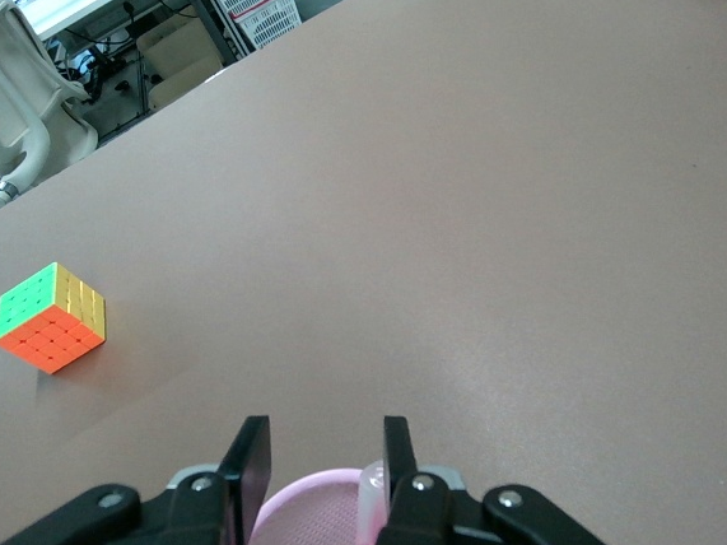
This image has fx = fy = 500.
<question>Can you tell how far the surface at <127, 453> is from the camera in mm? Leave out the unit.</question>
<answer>348</answer>
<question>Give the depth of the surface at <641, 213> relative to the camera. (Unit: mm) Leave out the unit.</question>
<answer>317</answer>
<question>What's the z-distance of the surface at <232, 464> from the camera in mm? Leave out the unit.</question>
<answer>127</answer>
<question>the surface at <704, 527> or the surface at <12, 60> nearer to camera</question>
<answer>surface at <704, 527></answer>
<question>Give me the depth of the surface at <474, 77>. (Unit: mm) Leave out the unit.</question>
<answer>472</answer>
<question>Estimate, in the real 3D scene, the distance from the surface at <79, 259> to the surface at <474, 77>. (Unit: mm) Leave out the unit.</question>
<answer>457</answer>
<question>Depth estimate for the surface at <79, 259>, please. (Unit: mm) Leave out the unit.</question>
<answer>536</answer>
